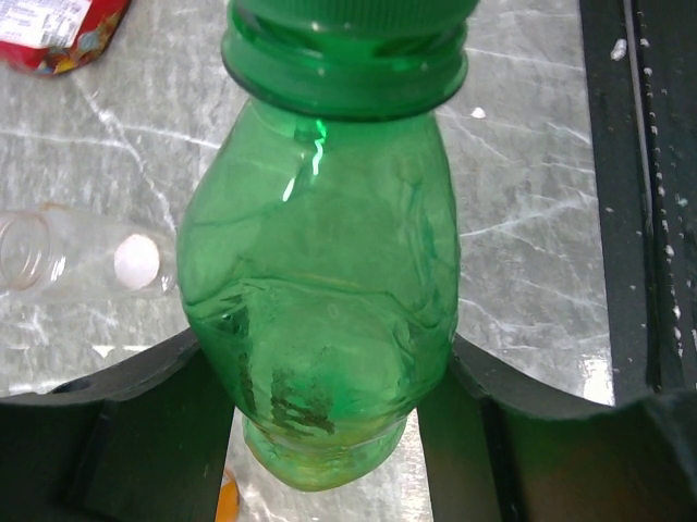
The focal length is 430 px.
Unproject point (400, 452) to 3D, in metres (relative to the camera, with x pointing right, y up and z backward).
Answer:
(0.038, -0.135, -0.302)

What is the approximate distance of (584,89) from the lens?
0.964ft

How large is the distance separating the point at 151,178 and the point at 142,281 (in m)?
0.098

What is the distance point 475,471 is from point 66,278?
0.302 metres

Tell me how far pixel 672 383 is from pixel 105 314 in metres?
0.452

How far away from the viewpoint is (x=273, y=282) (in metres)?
0.079

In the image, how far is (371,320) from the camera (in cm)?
8.0

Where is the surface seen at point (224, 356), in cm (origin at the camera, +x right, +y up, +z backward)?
(-2.6, -1.9, -9.0)

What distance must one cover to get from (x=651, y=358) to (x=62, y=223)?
0.394 m

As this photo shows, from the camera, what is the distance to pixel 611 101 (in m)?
0.292

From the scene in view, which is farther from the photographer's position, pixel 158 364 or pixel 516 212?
pixel 516 212

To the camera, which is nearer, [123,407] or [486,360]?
[123,407]

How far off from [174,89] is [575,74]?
34.5 cm

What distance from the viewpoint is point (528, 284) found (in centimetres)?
29.0

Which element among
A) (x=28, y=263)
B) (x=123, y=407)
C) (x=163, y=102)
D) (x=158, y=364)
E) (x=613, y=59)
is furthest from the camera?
(x=163, y=102)

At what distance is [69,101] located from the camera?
447 mm

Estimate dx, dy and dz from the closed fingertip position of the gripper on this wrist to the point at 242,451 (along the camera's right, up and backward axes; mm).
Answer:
(-78, -133, -190)

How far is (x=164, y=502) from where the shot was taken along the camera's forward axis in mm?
84

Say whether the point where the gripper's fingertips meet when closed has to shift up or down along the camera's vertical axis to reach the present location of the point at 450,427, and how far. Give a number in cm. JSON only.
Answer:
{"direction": "down", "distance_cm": 1.8}

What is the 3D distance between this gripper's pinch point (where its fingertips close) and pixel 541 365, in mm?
196

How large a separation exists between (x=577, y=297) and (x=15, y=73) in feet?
2.008

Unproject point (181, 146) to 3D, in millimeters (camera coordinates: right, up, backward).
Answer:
(-154, 109, -394)

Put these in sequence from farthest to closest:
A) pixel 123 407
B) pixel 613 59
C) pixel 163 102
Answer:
pixel 163 102, pixel 613 59, pixel 123 407

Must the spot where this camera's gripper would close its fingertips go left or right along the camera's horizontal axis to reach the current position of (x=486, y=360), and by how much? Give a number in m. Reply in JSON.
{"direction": "right", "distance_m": 0.037}

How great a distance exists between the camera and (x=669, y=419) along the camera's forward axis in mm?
34

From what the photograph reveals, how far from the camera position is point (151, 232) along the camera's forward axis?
39.2cm
